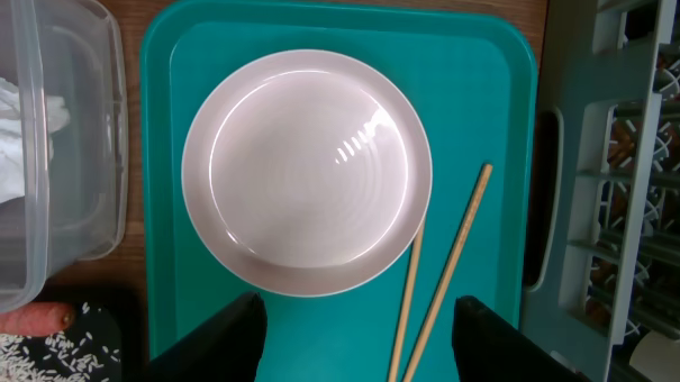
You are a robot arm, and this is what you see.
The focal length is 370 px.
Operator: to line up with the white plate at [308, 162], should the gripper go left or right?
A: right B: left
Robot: B: left
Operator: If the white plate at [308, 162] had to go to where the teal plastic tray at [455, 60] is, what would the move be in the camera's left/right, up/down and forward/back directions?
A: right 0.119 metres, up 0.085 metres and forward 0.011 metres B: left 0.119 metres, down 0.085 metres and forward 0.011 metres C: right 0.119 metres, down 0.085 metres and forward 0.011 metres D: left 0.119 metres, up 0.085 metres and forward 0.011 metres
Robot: A: right 0.119 metres, up 0.085 metres and forward 0.011 metres
